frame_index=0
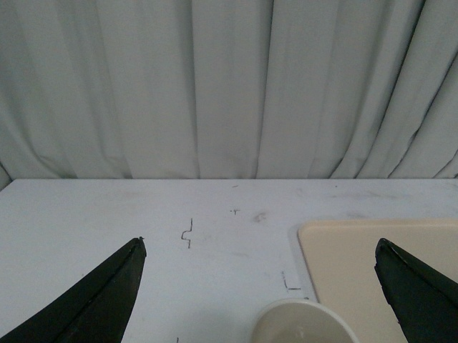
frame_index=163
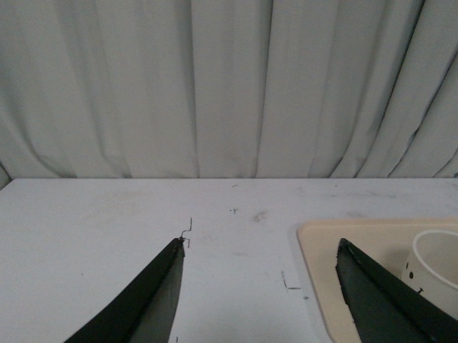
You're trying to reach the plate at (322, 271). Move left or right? right
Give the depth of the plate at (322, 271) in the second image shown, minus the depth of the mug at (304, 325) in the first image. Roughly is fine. 123 mm
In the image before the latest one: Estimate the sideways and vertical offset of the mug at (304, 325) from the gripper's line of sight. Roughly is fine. 65 mm right / 196 mm down
